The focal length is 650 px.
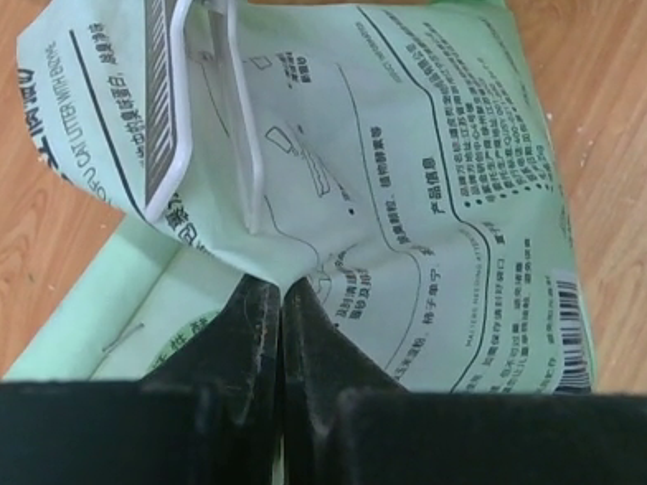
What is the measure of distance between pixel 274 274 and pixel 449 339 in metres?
0.072

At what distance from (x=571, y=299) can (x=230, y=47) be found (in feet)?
0.440

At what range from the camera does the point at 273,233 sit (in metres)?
0.147

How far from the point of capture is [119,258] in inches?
6.78

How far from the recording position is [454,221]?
0.644 feet

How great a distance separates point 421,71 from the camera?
21.4cm

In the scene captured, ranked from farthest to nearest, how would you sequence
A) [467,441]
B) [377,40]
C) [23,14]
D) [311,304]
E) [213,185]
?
[23,14]
[377,40]
[213,185]
[311,304]
[467,441]

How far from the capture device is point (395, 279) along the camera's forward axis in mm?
172

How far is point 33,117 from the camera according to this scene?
0.163 metres

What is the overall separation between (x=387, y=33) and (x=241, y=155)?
9.9 cm

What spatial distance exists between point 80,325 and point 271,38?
104mm

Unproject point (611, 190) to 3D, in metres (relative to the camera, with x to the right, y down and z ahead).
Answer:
(0.126, -0.023, 0.288)

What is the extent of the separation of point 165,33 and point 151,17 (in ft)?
0.069

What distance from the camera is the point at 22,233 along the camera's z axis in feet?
1.227

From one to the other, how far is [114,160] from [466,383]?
0.118 metres

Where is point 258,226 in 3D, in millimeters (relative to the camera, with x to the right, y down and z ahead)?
(-15, -4, 143)

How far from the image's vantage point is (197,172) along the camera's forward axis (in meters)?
0.140

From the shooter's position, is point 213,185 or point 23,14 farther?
point 23,14

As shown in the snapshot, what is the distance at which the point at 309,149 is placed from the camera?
0.181 m

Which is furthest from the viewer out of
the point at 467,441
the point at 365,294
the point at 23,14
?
the point at 23,14

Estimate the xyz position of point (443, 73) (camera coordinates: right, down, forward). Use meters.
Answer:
(0.040, -0.057, 0.217)

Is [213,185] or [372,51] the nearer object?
[213,185]

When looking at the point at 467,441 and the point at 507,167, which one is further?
the point at 507,167
